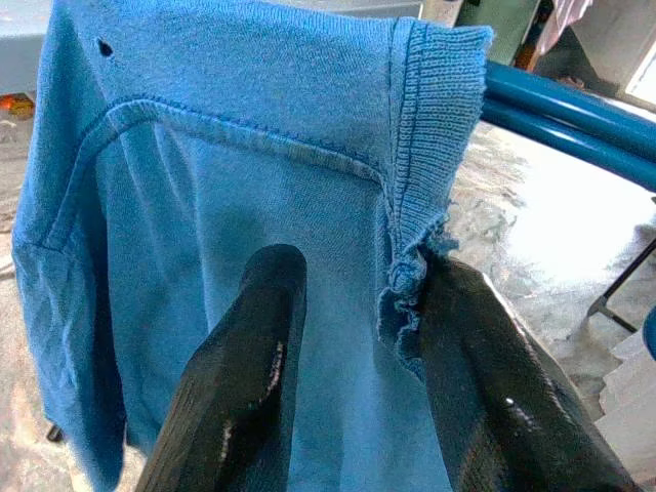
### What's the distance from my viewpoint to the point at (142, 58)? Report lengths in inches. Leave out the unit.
3.9

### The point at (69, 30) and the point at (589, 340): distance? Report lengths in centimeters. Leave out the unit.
128.4

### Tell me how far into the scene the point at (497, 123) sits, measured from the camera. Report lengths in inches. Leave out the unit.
3.2

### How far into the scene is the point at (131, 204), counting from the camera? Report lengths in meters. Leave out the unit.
0.135

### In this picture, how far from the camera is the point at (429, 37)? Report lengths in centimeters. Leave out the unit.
7.2

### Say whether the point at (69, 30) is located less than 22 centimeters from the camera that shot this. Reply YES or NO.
YES.

